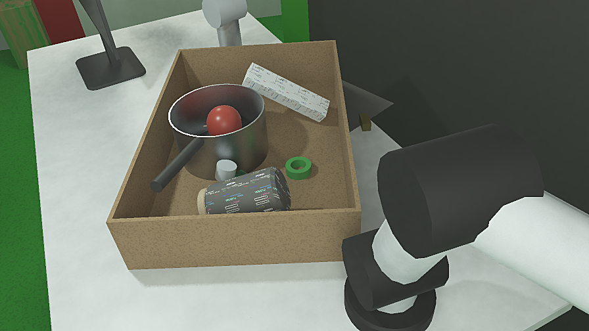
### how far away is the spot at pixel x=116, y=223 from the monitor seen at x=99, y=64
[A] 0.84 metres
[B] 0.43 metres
A

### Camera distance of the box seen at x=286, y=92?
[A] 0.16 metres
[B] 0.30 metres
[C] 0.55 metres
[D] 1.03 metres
D

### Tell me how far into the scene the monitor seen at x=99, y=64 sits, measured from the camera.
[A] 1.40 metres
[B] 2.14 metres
A

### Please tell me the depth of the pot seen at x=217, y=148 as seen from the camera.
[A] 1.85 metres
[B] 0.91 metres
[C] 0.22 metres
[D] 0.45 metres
B

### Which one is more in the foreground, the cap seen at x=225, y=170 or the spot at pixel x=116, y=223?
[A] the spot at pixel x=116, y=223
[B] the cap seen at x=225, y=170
A

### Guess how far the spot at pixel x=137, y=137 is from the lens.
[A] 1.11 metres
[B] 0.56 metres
A

